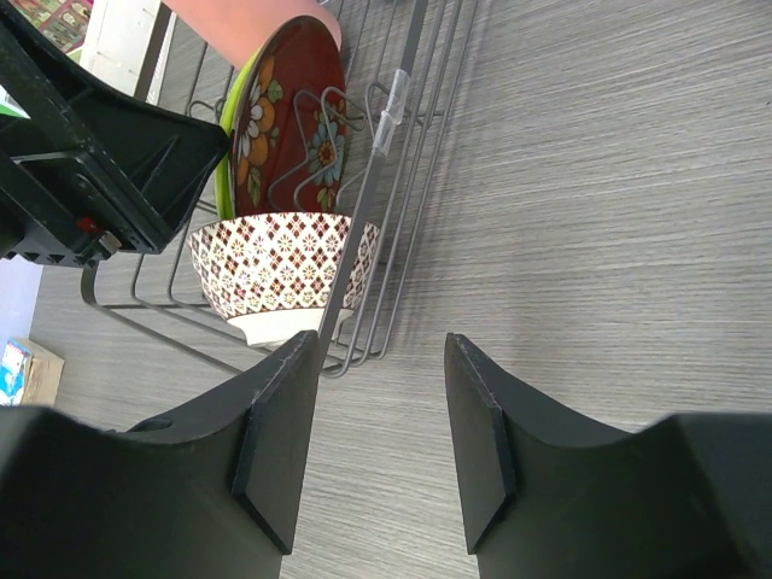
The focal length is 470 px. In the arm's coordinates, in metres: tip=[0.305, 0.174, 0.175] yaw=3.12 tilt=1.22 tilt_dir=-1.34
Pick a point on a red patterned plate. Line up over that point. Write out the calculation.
Red patterned plate: at (298, 60)
Spot straight below the gripper: (533, 380)
Offset right in the image ≈ -0.094 m
Offset up in the image ≈ 0.186 m
Image right, in the arm's axes = (cos(yaw), sin(yaw)) = (cos(3.12), sin(3.12)) = (-1.000, 0.022)
Image up, in the arm's axes = (-sin(yaw), cos(yaw)) = (-0.022, -1.000)
Move = offset right · image right + offset up · image up = -0.094 · (-1.000, 0.022) + 0.186 · (-0.022, -1.000) = (0.090, -0.188) m
Target = tip + move = (0.305, 0.174) + (0.090, -0.188) = (0.395, -0.014) m
Distance to move = √(0.090² + (-0.188)²) = 0.208 m
Lined up to begin with (within 0.02 m)? 0.208 ≥ 0.02, so no
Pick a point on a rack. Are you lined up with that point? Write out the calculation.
Rack: at (395, 120)
Spot straight below the gripper: (533, 380)
Offset right in the image ≈ -0.021 m
Offset up in the image ≈ 0.114 m
Image right, in the arm's axes = (cos(yaw), sin(yaw)) = (cos(3.12), sin(3.12)) = (-1.000, 0.022)
Image up, in the arm's axes = (-sin(yaw), cos(yaw)) = (-0.022, -1.000)
Move = offset right · image right + offset up · image up = -0.021 · (-1.000, 0.022) + 0.114 · (-0.022, -1.000) = (0.018, -0.114) m
Target = tip + move = (0.305, 0.174) + (0.018, -0.114) = (0.323, 0.060) m
Distance to move = √(0.018² + (-0.114)²) = 0.115 m
Lined up (within 0.02 m)? 0.115 ≥ 0.02, so no
